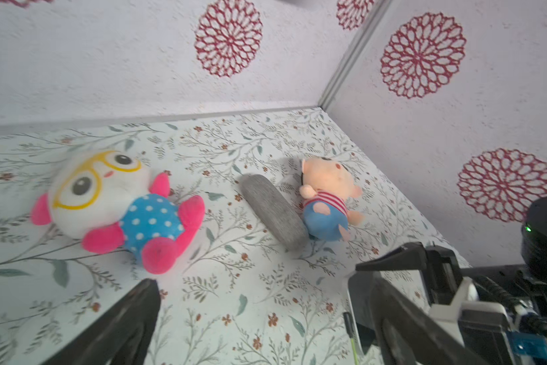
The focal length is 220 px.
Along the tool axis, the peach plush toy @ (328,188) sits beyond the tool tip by 13 inches.
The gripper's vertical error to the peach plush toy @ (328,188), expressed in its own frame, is 6 inches down.
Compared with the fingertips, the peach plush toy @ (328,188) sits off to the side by 5 inches to the right.
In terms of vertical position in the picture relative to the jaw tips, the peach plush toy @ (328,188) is further up.
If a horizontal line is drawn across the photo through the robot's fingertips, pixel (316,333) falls below it.
